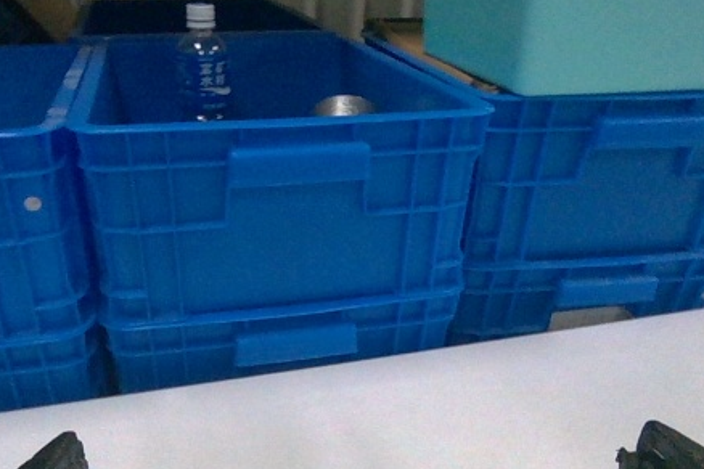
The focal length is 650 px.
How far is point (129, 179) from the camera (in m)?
0.46
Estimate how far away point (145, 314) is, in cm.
51.8
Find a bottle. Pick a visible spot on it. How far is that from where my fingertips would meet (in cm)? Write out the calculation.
Where the fingertips would meet: pixel (361, 457), depth: about 10.0 cm
Bottle: pixel (204, 90), depth: about 74.8 cm
Forward = object depth - fingertip depth = 74.8 - 10.0 = 64.8 cm
Right of the fingertips: about -12.4 cm
Down from the fingertips: about -27.7 cm
Distance = sqrt(forward^2 + right^2 + down^2) = sqrt(64.8^2 + (-12.4)^2 + (-27.7)^2) = 71.6 cm
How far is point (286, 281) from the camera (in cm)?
53.3
